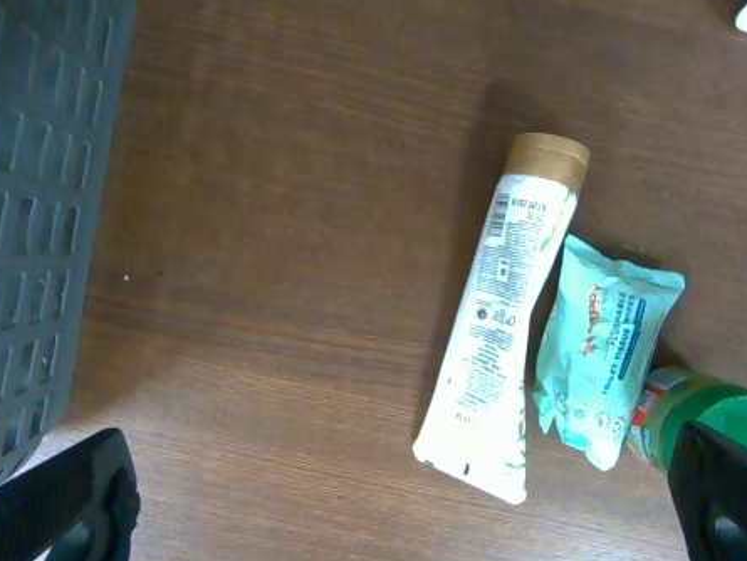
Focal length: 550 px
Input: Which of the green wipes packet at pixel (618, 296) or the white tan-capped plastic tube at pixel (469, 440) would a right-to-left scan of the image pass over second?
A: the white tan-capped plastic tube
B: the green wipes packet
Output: A
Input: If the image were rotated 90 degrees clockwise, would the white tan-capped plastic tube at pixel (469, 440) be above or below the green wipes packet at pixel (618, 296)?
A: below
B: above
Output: B
